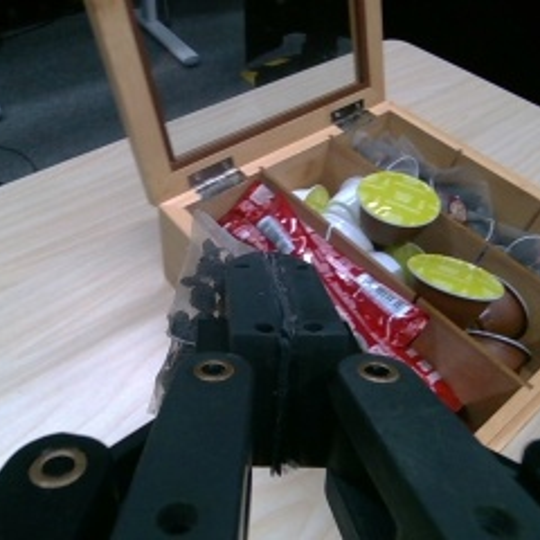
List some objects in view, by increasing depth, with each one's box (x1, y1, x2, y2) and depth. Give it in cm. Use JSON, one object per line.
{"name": "tea bag", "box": [430, 169, 495, 241], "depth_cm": 35.8}
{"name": "tea bag", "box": [351, 128, 430, 180], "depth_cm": 39.0}

